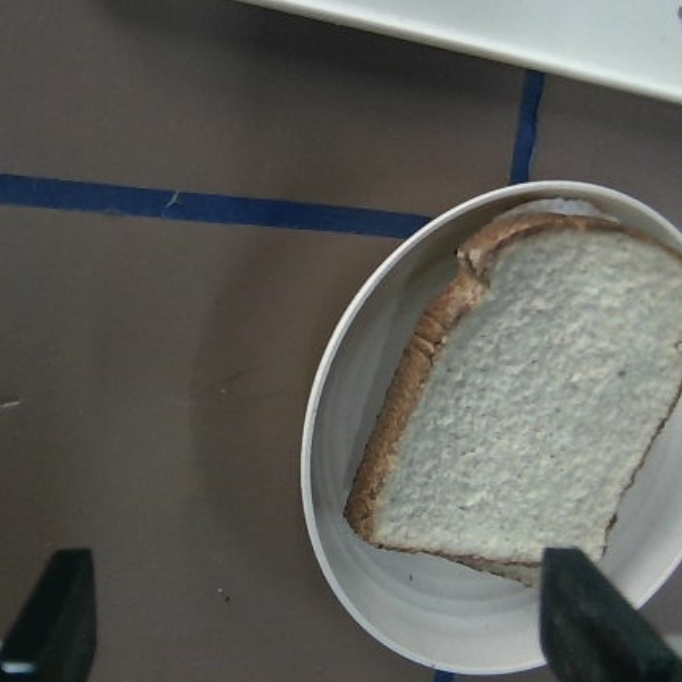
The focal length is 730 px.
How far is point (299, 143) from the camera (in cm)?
26.7
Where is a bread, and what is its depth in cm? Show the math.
Pixel: (540, 380)
Opposite edges: (451, 558), (615, 221)
Apparent span = √((615 - 451)² + (558 - 221)²) = 375 px
True span ≈ 13.7 cm
Depth = focal length × true span / apparent span = 730 × 13.7 / 375 = 26.7 cm
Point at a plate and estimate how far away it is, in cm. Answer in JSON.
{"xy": [451, 617], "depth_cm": 30.5}
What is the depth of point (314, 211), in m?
0.273
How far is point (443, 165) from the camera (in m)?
0.286
